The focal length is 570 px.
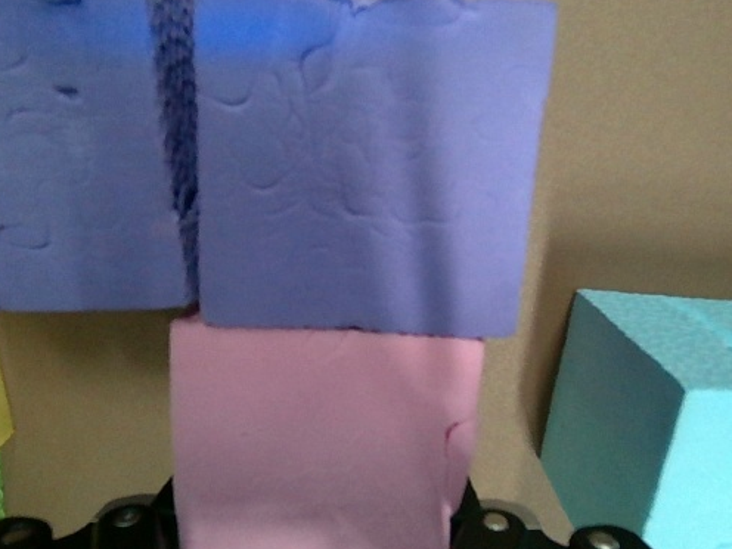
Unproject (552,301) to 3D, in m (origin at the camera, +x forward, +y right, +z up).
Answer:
(0.169, 0.055, -0.008)

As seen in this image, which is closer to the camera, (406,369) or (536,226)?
(406,369)

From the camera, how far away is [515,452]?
186mm

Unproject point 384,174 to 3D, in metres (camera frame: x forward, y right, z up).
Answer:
(0.097, 0.003, 0.017)

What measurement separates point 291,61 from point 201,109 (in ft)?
0.06

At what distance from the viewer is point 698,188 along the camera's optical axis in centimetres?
15.9

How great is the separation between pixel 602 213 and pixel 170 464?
15.4 centimetres

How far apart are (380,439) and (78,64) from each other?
8.5cm

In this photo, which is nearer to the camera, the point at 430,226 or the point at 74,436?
the point at 430,226

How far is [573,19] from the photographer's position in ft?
0.47

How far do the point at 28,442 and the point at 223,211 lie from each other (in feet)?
0.44

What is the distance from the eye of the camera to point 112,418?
17.9 centimetres

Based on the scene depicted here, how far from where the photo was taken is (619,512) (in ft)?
0.44

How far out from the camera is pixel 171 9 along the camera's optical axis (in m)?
0.10

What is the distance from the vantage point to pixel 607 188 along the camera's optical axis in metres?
0.16

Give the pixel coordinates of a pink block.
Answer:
[320,461]

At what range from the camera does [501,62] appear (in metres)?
0.09

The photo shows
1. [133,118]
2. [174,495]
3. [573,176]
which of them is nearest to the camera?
[133,118]
